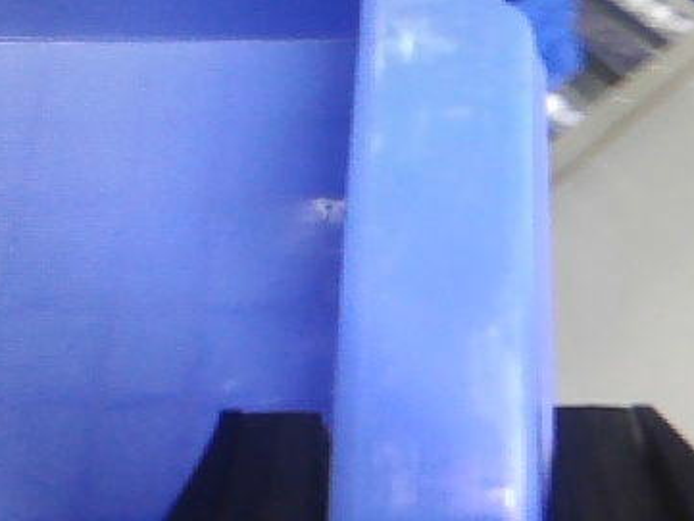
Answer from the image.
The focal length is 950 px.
Query: Out of point <527, 312> and point <273, 297>, which one is the farther away? Answer in JSON.
Result: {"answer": "point <273, 297>"}
Query: From the camera, how far is point <25, 289>, in centimeters? Answer in JSON.
Result: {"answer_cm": 29.5}
Query: Give me the range from the camera to point <496, 54>. Give it in centimeters. Answer in JSON.
Result: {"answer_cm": 11.3}
